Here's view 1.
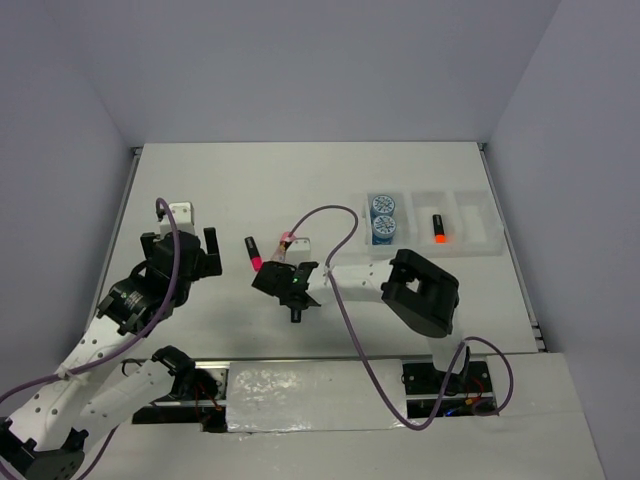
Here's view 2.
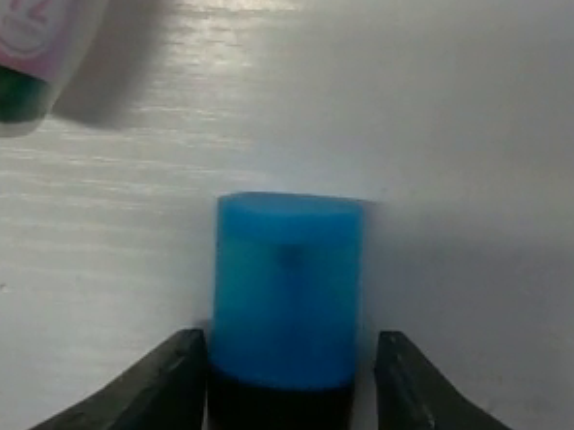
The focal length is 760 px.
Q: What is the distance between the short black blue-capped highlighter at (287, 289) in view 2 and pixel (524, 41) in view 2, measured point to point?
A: About 6.0 centimetres, straight-line.
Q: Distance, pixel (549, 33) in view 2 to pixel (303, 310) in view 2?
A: About 6.5 centimetres, straight-line.
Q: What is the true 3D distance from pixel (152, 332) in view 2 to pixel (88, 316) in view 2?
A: ~1.3 centimetres
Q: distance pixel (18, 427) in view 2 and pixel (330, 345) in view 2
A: 6.9 centimetres or so.
